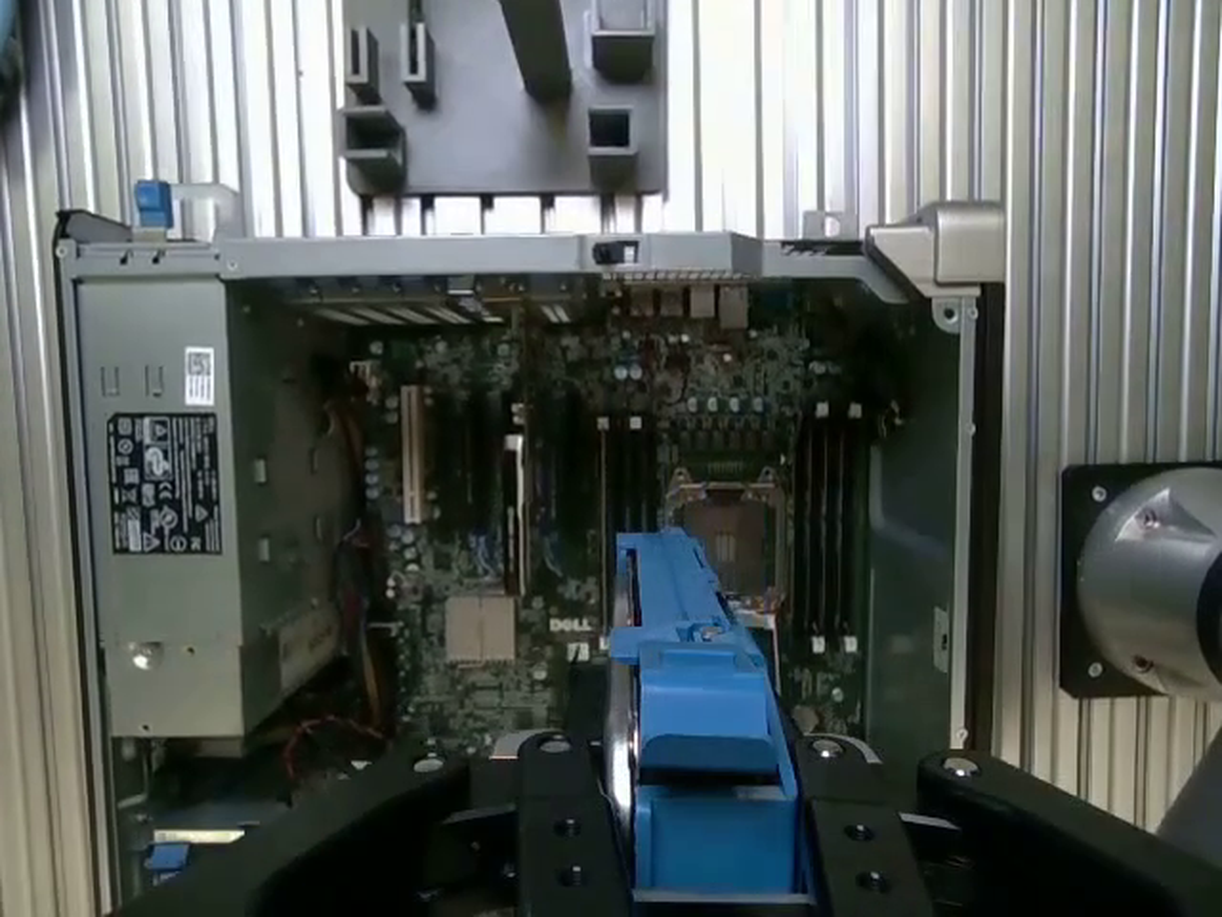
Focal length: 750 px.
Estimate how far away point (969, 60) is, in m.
0.479
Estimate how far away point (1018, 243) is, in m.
0.487
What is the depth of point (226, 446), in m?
0.334
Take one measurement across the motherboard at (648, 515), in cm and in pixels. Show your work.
Real size ≈ 31.1 cm
Edge pixels: (382, 530), (866, 503)
Size in pixels = sqrt((866 - 382)^2 + (530 - 503)^2) = 485 px
